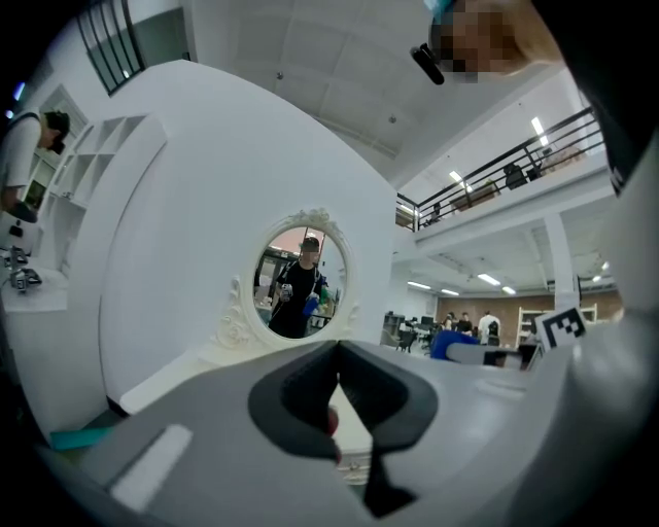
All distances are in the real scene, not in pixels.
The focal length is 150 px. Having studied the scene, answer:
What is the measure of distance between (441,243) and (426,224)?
80.2 cm

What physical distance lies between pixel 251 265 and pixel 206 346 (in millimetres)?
434

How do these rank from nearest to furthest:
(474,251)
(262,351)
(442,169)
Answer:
(262,351) < (474,251) < (442,169)

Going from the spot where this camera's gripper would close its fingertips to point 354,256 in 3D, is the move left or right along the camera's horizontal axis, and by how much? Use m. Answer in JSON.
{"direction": "right", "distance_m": 0.101}

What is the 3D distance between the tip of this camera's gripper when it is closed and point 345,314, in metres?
0.675

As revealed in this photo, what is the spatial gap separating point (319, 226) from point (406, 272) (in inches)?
156.06

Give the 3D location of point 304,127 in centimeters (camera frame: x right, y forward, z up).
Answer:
(-21.5, 90.2, 99.7)

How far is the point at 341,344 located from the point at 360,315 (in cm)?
74.9

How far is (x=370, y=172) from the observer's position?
102.0 cm

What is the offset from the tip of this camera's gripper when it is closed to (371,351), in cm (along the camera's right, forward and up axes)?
(1.5, -2.2, -0.1)

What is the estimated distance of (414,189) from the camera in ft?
14.174

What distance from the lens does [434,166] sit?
3402 mm

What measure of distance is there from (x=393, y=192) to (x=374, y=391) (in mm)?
1254

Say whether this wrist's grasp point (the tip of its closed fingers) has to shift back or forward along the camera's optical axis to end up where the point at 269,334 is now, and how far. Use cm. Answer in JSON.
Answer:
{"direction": "forward", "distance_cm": 52.3}

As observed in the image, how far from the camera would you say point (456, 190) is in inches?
97.77

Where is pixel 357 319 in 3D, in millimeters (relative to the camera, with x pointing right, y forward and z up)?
(127, 791, -296)

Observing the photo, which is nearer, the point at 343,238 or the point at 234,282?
the point at 234,282

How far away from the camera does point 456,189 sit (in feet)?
8.236

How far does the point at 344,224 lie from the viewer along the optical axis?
0.860 meters

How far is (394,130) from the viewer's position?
3.278 metres

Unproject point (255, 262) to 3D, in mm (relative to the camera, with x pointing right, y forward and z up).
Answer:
(-350, 654, 4)

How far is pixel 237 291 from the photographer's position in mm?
613

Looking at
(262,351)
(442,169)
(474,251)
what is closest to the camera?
(262,351)

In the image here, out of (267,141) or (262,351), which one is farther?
(267,141)

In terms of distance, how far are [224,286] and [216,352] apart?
0.304 m

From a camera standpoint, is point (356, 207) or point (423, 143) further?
point (423, 143)

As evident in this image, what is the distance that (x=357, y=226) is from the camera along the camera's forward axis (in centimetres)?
89.2
